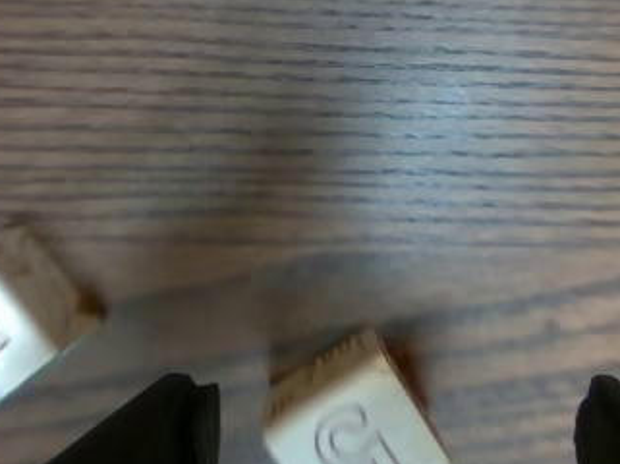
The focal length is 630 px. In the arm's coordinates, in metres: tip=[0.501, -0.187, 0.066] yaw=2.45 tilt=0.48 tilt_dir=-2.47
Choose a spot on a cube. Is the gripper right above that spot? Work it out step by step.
Cube: at (350, 439)
Going straight down, the gripper lands at: (350, 344)
Error right in the image ≈ -0.001 m
Error up in the image ≈ -0.018 m
Image right, in the arm's axes = (cos(yaw), sin(yaw)) = (cos(2.45), sin(2.45)) = (-0.770, 0.638)
Image up, in the arm's axes = (-sin(yaw), cos(yaw)) = (-0.638, -0.770)
Move = error right · image right + error up · image up = -0.001 · (-0.770, 0.638) + (-0.018) · (-0.638, -0.770) = (0.012, 0.013) m
Target = tip + move = (0.501, -0.187) + (0.012, 0.013) = (0.513, -0.174) m
Length of the move = √(0.012² + 0.013²) = 0.018 m
Lined up (within 0.02 m)? 0.018 < 0.02, so yes
